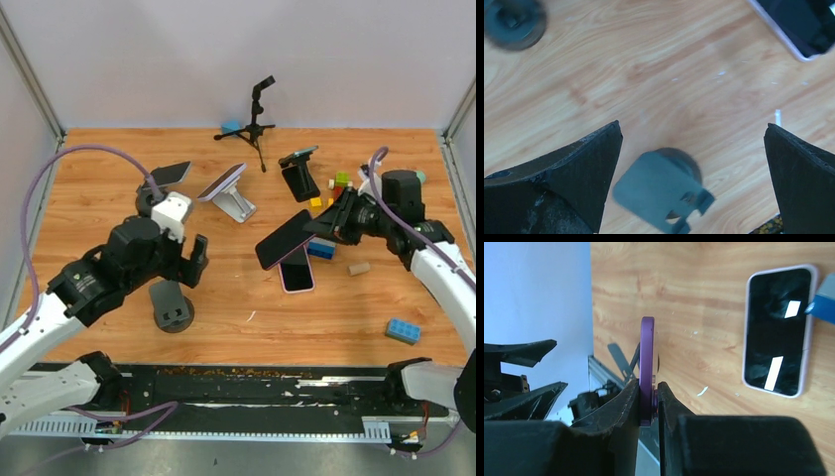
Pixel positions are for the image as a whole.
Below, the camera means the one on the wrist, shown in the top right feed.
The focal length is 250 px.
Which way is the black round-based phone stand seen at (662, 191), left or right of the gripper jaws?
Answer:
left
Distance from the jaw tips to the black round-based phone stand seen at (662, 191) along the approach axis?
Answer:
approximately 12 mm
